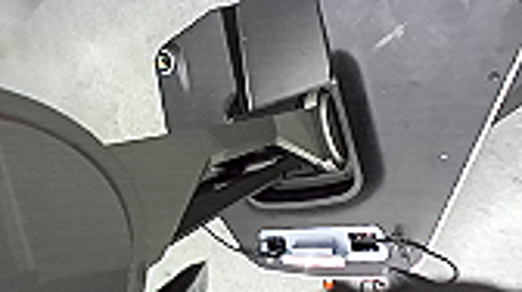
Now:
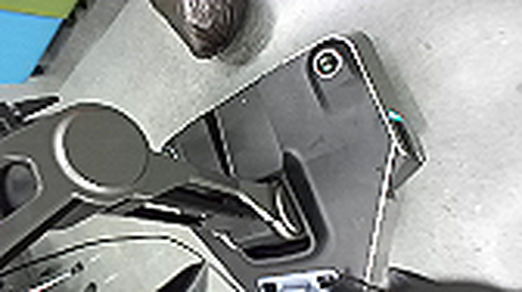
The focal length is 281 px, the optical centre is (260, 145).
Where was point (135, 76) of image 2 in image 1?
out of view
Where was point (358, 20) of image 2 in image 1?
out of view
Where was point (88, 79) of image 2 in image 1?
out of view
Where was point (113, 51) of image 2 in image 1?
out of view
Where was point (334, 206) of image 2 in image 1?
[400, 135]
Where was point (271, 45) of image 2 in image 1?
out of view
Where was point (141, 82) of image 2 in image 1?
out of view
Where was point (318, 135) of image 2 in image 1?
[396, 27]
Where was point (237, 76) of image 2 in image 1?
out of view
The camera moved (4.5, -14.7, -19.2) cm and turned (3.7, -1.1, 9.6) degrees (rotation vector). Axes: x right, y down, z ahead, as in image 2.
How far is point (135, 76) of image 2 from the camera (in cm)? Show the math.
Same point in image 1: out of view, so can't triangulate
Depth by eye ~ 127.6 cm
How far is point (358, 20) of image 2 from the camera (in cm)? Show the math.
Same point in image 1: out of view, so can't triangulate
Depth by eye ~ 76.6 cm
